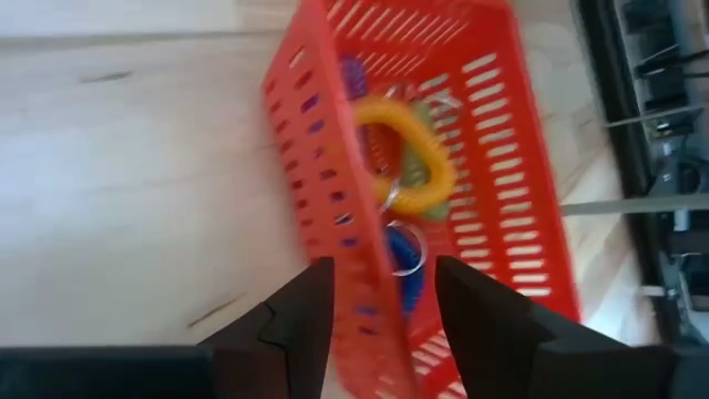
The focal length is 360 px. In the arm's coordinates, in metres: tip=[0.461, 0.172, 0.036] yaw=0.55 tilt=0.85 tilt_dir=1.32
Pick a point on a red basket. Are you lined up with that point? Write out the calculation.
Red basket: at (439, 44)
Spot straight below the gripper: (312, 268)
Offset right in the picture ~ 0.044 m
Offset up in the picture ~ 0.100 m
Picture right, in the arm's axes = (cos(yaw), sin(yaw)) = (cos(0.55), sin(0.55)) = (0.853, 0.523)
Picture up, in the arm's axes = (-sin(yaw), cos(yaw)) = (-0.523, 0.853)
Move = offset right * picture right + offset up * picture up = 0.044 * (0.853, 0.523) + 0.100 * (-0.523, 0.853) = (-0.015, 0.108) m
New position = tip + move = (0.461, 0.172) + (-0.015, 0.108) = (0.446, 0.280) m
Length of the move = sqrt((-0.015)**2 + 0.108**2) = 0.109 m
Lined up (within 0.02 m)? 0.109 >= 0.02, so no
